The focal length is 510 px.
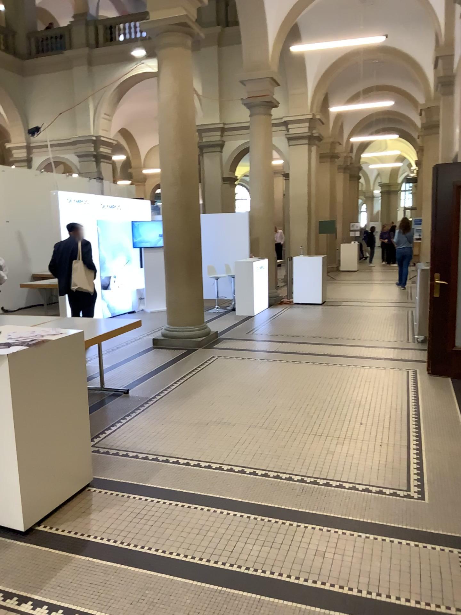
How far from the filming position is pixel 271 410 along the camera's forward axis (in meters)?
4.44

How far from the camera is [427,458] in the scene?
347 cm

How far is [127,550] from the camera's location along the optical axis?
2555 mm

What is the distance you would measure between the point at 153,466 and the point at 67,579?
113cm

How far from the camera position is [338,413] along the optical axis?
4.32 m

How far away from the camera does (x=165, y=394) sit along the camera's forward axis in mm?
4941

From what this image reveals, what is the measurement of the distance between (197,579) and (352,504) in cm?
105

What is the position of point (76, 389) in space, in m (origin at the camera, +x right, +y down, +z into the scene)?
(-0.93, 0.50, 3.08)

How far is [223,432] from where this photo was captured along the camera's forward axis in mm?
4016

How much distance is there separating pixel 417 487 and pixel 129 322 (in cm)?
289

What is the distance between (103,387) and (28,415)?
7.52 feet

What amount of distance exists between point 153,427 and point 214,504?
129 cm

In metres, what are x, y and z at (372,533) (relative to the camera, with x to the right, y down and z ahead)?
(0.73, 1.18, 2.65)

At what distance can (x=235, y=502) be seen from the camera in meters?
2.99

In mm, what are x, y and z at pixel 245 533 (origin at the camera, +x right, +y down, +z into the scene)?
(70, 1192, 2680)

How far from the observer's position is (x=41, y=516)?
9.35 ft

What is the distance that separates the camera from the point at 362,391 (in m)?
4.80
